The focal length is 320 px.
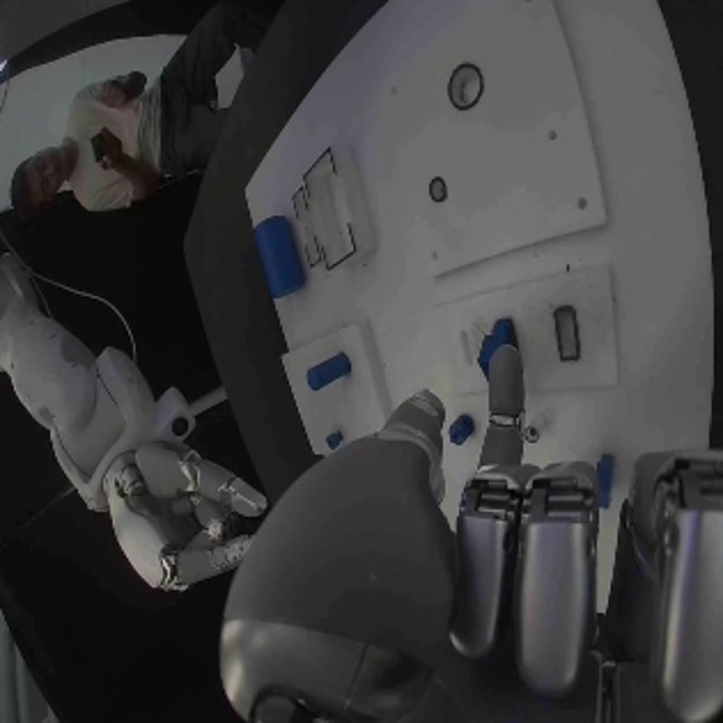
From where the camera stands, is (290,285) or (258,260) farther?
(258,260)

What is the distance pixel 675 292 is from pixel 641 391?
0.152ft

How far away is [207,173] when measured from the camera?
1.488ft

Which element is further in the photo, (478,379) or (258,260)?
(258,260)

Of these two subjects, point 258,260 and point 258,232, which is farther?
point 258,260

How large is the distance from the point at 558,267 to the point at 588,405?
0.212ft

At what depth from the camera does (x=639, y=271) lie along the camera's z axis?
0.109 metres

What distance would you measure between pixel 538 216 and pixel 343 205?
0.136 meters

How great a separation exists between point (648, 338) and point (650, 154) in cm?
7.3

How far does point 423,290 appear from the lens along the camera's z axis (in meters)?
0.212

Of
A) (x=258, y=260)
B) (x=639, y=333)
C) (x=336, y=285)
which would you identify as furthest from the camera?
(x=258, y=260)

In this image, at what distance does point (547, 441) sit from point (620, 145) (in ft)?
0.469

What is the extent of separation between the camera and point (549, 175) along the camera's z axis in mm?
127

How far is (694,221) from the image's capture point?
0.084 metres

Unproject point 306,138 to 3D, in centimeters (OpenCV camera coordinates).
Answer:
(-5.5, -15.8, 26.2)

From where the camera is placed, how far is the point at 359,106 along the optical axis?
213 mm

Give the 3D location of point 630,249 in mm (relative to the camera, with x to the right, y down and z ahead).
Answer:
(123, -51, 111)

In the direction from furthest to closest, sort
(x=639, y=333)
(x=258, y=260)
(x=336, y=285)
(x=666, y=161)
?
(x=258, y=260) > (x=336, y=285) > (x=639, y=333) > (x=666, y=161)

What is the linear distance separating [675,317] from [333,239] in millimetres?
224

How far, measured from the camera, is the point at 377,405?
26.2 centimetres

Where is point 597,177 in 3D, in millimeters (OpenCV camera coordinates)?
(102, -75, 110)

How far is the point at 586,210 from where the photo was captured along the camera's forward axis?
118 mm

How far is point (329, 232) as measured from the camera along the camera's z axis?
243 millimetres
